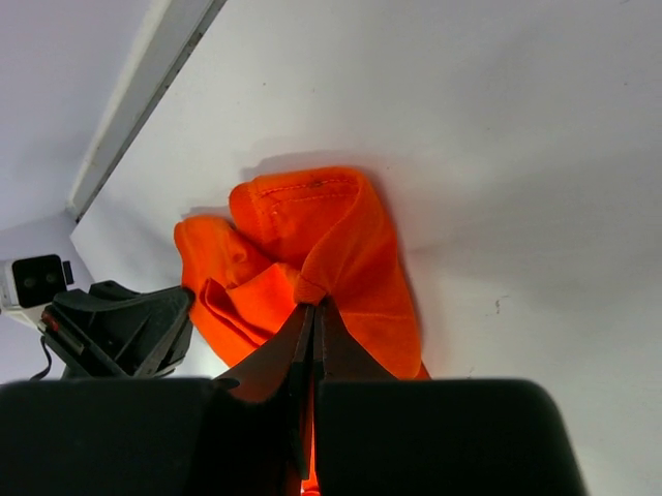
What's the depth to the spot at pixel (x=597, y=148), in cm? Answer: Around 10.1 centimeters.
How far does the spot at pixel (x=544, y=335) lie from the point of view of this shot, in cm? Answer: Around 13.4 centimeters.
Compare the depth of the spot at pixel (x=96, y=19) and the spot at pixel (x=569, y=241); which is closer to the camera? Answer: The spot at pixel (x=569, y=241).
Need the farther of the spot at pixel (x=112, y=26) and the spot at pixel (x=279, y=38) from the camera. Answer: The spot at pixel (x=112, y=26).
